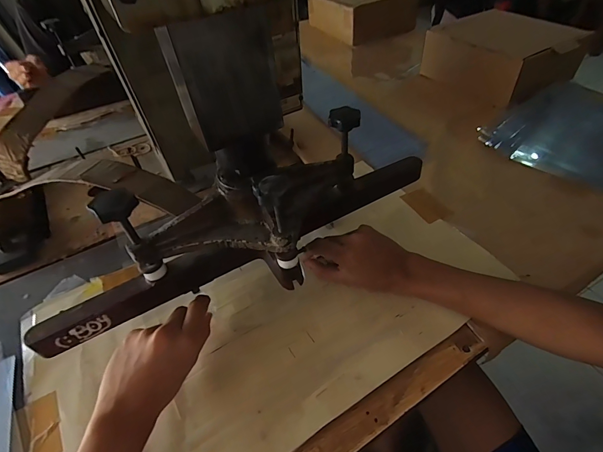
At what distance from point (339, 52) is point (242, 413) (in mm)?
1018

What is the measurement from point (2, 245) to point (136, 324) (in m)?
0.259

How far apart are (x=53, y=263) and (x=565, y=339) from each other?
0.663 metres

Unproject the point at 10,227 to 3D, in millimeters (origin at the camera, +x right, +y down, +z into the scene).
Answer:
(-415, 5, 523)

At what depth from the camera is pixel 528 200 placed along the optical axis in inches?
19.82

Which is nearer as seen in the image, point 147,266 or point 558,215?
point 147,266

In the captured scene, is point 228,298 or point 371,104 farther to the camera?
point 371,104

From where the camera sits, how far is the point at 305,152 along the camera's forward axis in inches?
25.61

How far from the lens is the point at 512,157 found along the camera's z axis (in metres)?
0.587

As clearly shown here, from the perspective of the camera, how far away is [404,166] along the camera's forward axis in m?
0.484

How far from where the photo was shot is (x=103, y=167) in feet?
1.405

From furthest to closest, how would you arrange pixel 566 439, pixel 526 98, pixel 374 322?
pixel 566 439 > pixel 526 98 > pixel 374 322

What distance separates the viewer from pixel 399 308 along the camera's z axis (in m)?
0.403

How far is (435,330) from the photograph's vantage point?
382mm

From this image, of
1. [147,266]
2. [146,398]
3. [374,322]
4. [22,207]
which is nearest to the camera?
[146,398]

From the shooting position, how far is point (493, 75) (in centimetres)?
69.4

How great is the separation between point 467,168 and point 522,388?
3.065 ft

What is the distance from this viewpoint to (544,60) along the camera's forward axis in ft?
2.132

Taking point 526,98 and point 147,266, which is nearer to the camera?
point 147,266

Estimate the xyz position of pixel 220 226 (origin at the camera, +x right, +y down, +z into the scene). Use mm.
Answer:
(-80, 1, 353)

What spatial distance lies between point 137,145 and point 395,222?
0.553 metres

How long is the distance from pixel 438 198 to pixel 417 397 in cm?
31.0

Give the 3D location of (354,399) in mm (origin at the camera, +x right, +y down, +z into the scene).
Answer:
(55, 177, 334)
